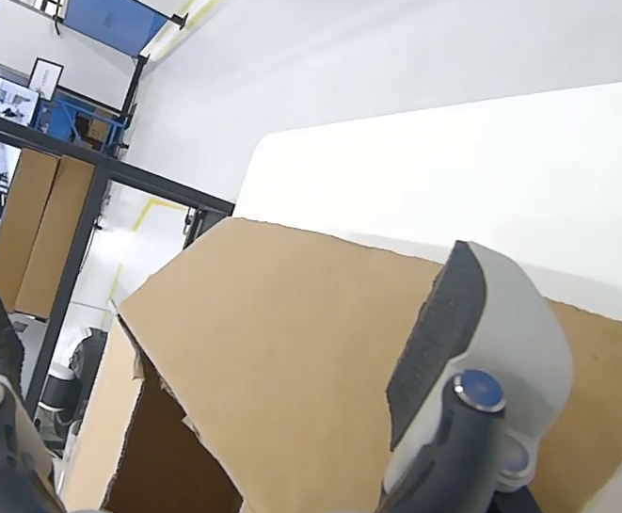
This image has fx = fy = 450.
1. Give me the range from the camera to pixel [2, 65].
Looks like 2819 mm.
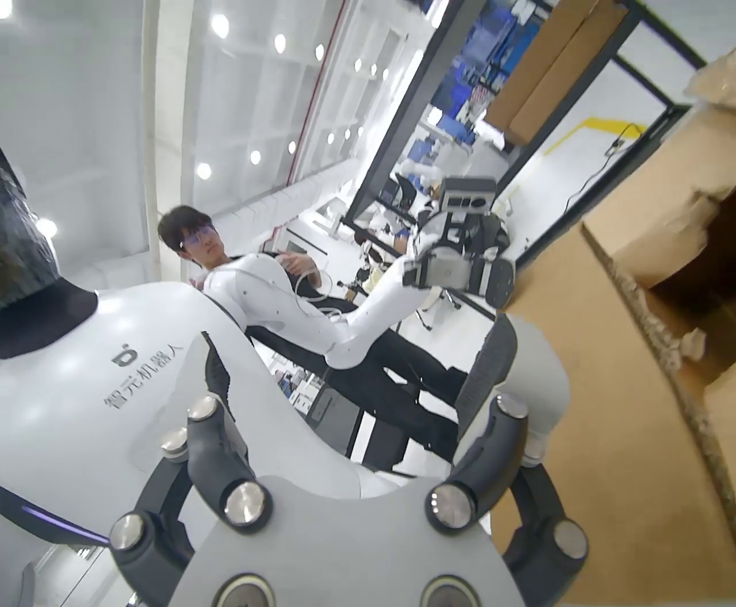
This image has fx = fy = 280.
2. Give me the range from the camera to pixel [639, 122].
Looks like 1248 mm.
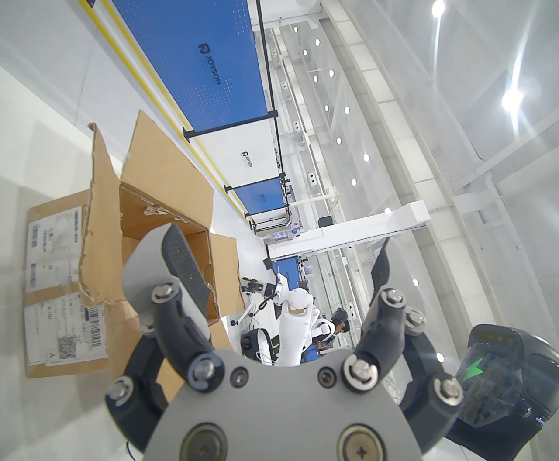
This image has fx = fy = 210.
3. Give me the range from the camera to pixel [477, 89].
Looks like 3480 mm.
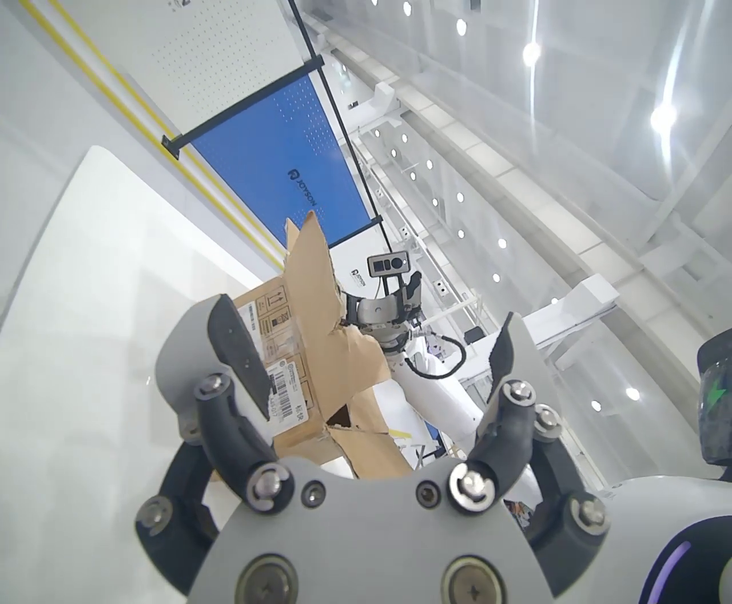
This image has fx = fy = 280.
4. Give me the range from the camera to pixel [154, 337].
Looks like 337 mm.
